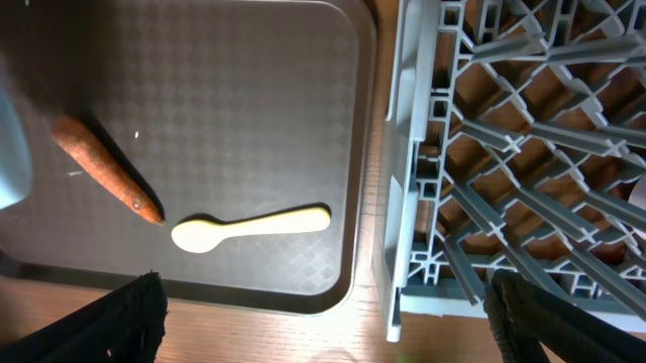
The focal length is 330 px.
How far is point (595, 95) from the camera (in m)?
0.23
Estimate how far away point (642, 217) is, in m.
0.21
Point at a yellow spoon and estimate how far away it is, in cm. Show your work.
Position in the image: (198, 235)
Edge pixels: (173, 239), (329, 222)
Apparent span = √((329 - 173)² + (239 - 222)²) = 157 px
Physical span ≈ 15.8 cm
Distance = focal length · physical span / apparent span = 330 · 15.8 / 157 = 33.2 cm
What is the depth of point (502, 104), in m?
0.24
